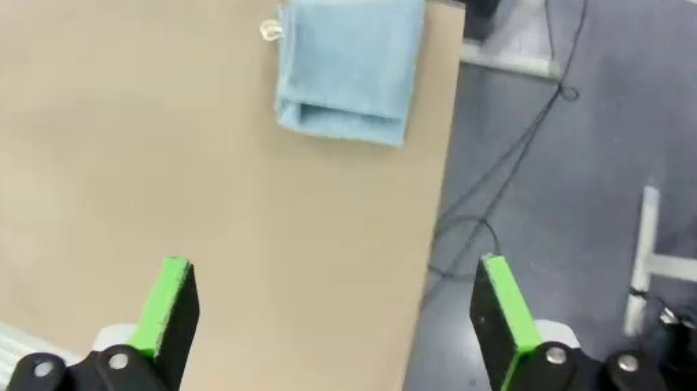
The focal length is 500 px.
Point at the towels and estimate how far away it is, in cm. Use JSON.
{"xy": [350, 58], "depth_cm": 62.9}
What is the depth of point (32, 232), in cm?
65.7
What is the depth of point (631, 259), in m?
1.41
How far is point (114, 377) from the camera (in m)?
0.09
